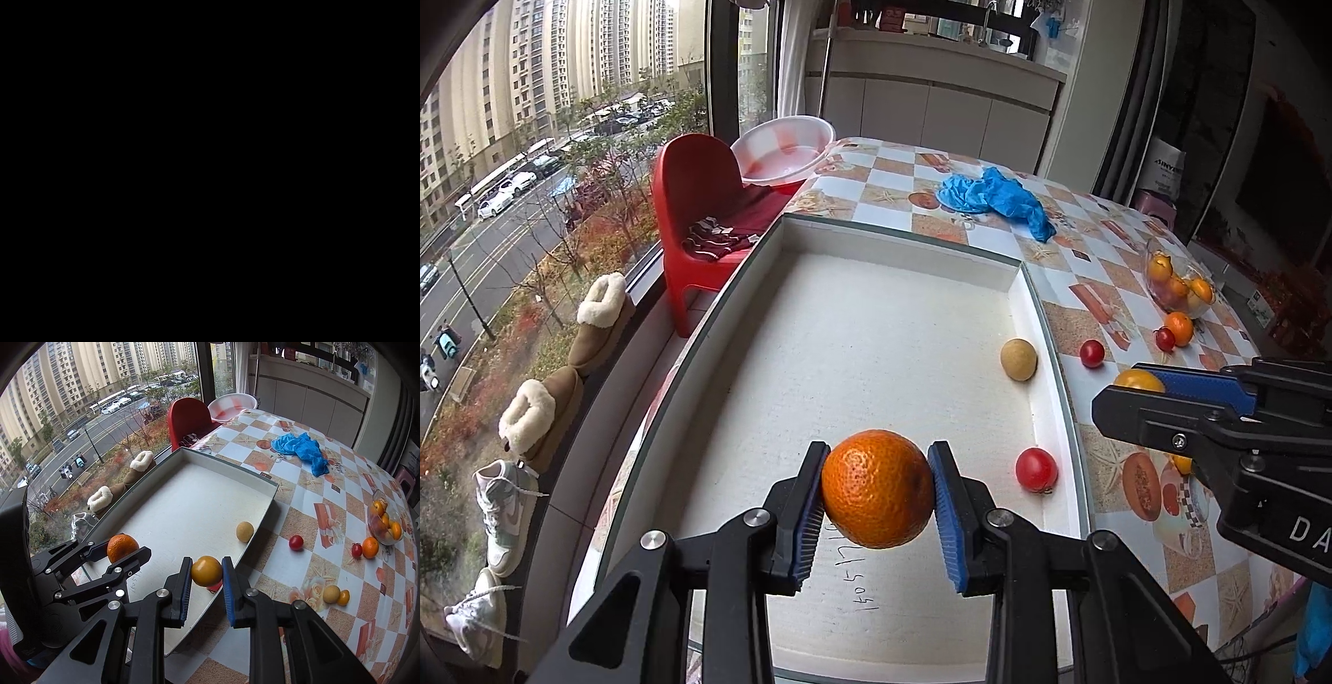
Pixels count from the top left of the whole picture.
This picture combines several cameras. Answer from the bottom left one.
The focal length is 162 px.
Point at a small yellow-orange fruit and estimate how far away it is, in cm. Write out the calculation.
Position in the image: (206, 570)
Endpoints: (200, 586), (216, 558)
Size in pixels = √((216 − 200)² + (586 − 558)²) = 32 px
Physical size ≈ 2.3 cm
Depth = focal length × physical size / size in pixels = 162 × 2.3 / 32 = 11.6 cm
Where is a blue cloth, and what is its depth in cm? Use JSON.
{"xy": [302, 449], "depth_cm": 31.0}
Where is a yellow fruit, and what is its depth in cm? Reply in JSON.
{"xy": [331, 594], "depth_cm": 14.9}
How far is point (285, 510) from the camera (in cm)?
25.0
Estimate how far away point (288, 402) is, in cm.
104.3
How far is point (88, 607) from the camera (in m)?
0.079
